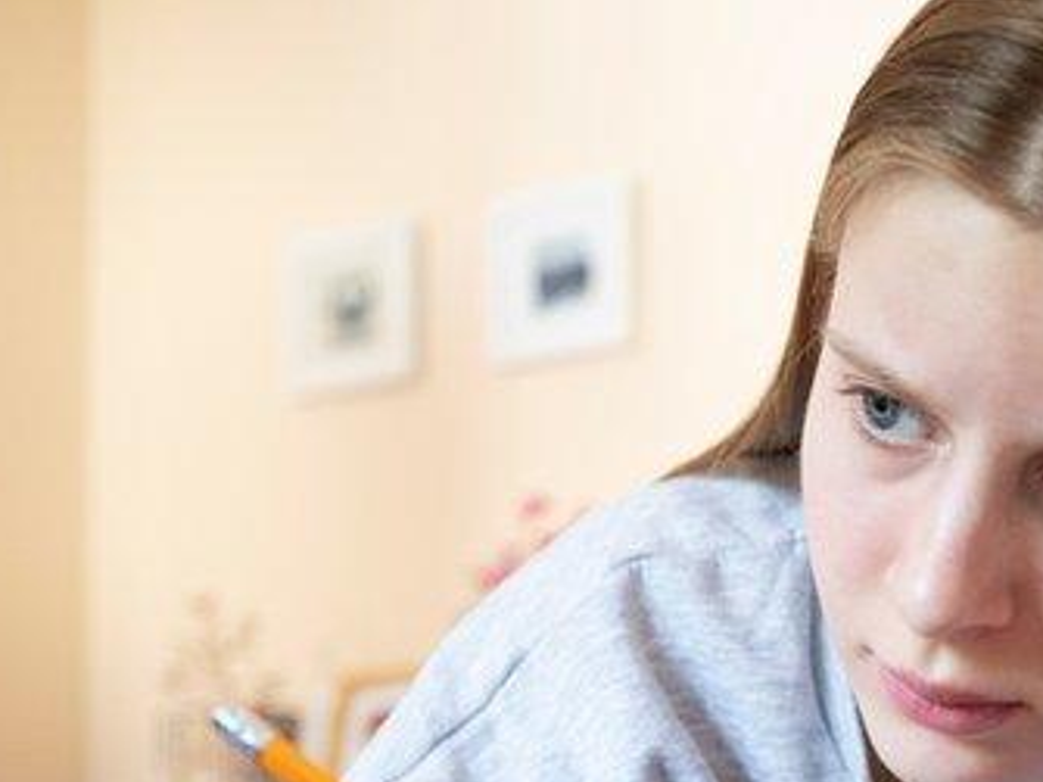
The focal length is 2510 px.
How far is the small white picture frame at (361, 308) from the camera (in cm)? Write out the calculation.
Opposite edges: (354, 225), (354, 392)
Physical size ≈ 20.8 cm
Size in the image = 392 − 225 = 167 px
Depth = focal length × physical size ÷ size in the image = 2510 × 20.8 ÷ 167 = 312.6 cm
